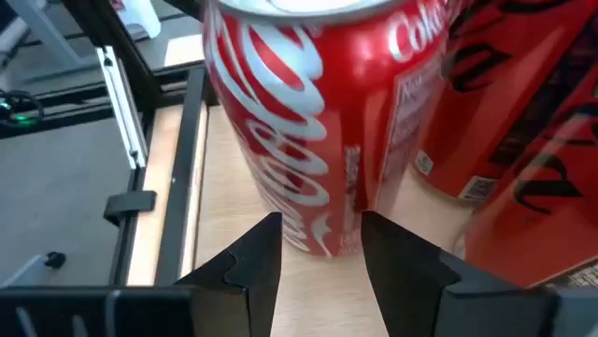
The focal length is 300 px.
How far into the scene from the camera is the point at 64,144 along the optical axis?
158.6cm

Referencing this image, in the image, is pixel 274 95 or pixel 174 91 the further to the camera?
pixel 174 91

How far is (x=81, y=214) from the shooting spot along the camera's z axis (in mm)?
1316

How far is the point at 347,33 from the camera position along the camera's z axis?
0.214 feet

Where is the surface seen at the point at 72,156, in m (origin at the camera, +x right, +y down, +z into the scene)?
(-1.133, -0.069, 1.524)

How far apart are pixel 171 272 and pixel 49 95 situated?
50.2 centimetres

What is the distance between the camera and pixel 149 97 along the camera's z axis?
43.9 centimetres

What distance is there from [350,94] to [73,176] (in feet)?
5.762

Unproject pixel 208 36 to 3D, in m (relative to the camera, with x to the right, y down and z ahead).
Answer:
(-0.022, -0.034, 0.077)

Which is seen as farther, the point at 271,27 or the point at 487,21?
the point at 487,21

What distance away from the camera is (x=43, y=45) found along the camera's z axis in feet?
7.342

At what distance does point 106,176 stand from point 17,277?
0.500 m

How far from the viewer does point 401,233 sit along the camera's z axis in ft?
0.276

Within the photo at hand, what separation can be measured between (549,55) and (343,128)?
66 millimetres

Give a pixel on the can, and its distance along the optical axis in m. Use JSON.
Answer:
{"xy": [299, 131], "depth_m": 0.079}

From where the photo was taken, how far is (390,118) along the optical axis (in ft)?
0.259

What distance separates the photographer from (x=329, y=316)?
14.4 cm

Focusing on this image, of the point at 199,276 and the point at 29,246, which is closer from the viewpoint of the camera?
the point at 199,276
